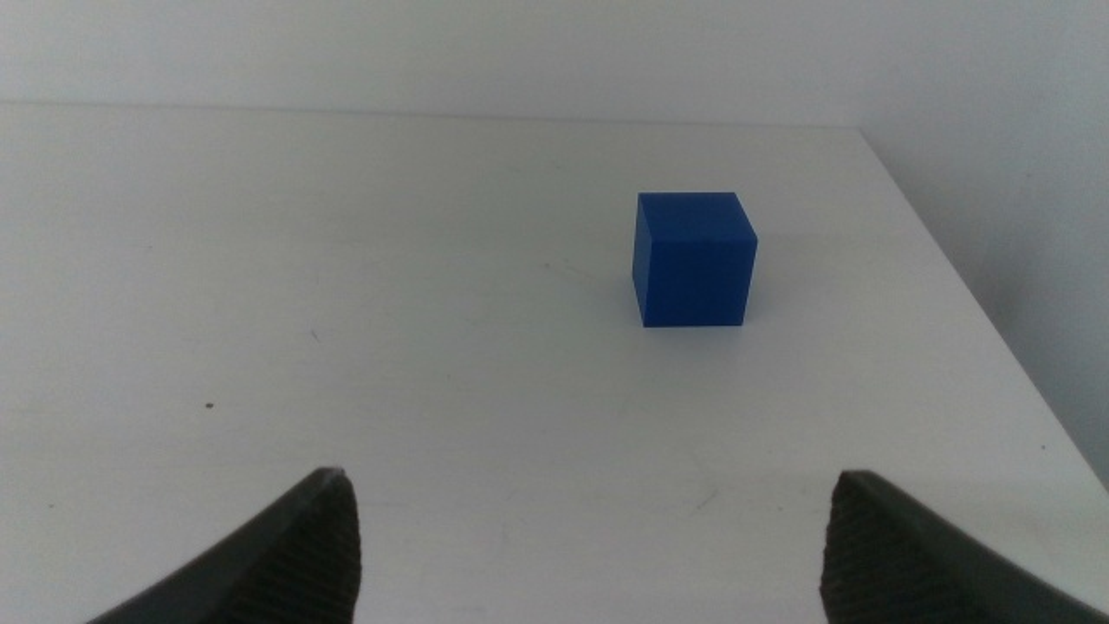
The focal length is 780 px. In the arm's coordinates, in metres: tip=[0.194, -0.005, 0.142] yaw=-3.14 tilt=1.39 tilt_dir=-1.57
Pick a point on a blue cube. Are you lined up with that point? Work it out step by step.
Blue cube: pixel (695, 260)
Spot straight below the gripper: below the image
Offset right in the image: about 0.063 m
Offset up in the image: about 0.253 m
Image right, in the arm's axes = (cos(yaw), sin(yaw)) = (cos(-3.14), sin(-3.14)) = (-1.000, -0.002)
Image up, in the arm's axes = (-sin(yaw), cos(yaw)) = (0.002, -1.000)
Move = offset right * image right + offset up * image up = 0.063 * (-1.000, -0.002) + 0.253 * (0.002, -1.000) = (-0.062, -0.253) m
Goal = tip + move = (0.194, -0.005) + (-0.062, -0.253) = (0.132, -0.258) m
Length of the move = sqrt((-0.062)^2 + (-0.253)^2) = 0.260 m
Lined up (within 0.02 m)? 0.260 >= 0.02, so no
